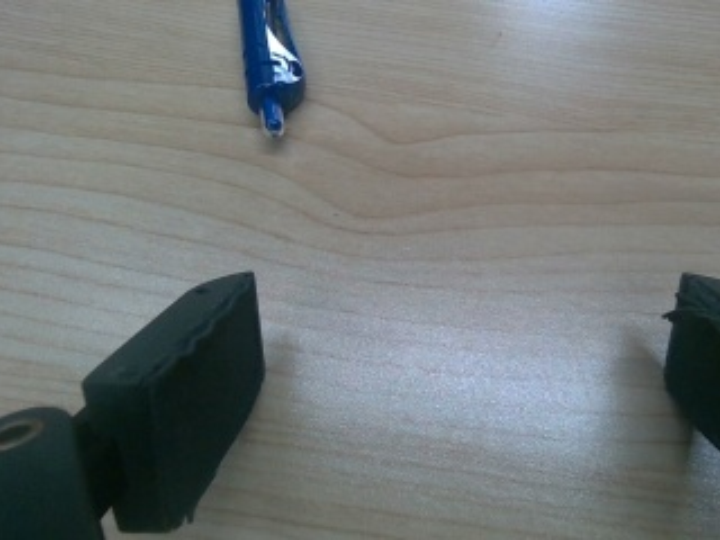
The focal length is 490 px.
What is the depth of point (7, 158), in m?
0.129
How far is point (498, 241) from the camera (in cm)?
11.7
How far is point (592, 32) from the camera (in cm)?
15.1
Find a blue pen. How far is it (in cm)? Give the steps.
Location: (273, 59)
Opposite edges: (247, 69), (301, 64)
Size in pixels = sqrt((301 - 247)^2 + (69 - 64)^2) = 54 px
Actual size ≈ 1.5 cm
Depth = focal length * actual size / size in pixels = 490 * 1.5 / 54 = 13.6 cm
